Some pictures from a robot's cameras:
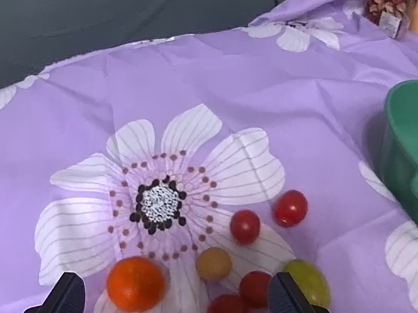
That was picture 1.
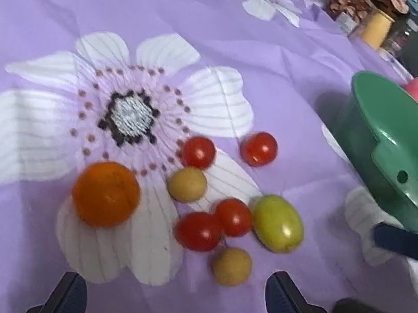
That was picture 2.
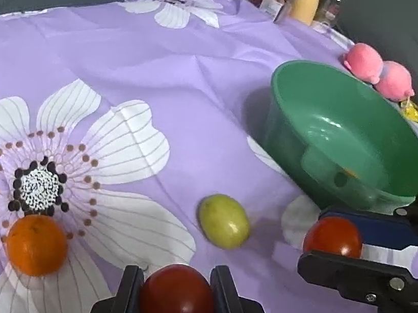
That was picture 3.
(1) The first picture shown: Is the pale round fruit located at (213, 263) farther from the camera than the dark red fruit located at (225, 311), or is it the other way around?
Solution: pale round fruit
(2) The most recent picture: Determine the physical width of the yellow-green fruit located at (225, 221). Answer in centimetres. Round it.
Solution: 4
